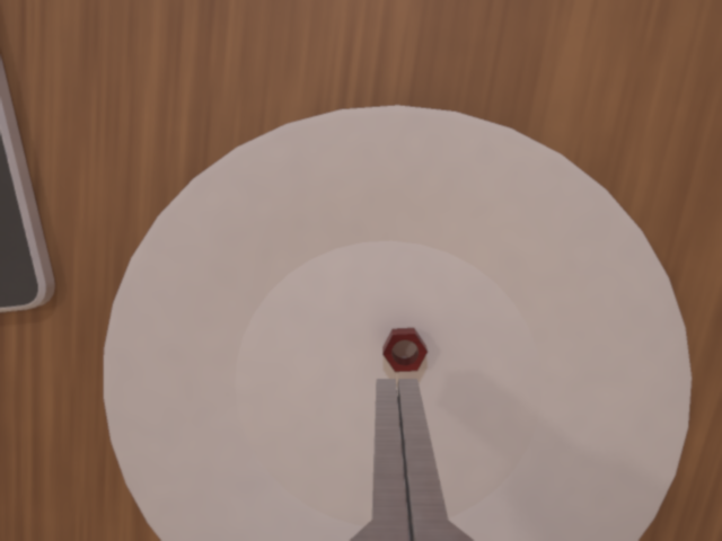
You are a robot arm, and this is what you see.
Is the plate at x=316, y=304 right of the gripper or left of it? left
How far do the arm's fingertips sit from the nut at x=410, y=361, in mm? approximately 32 mm
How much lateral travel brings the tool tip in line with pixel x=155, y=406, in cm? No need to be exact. left by 10 cm
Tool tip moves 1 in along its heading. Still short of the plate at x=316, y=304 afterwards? yes
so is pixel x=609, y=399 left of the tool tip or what no
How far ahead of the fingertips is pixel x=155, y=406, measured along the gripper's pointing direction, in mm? approximately 23 mm
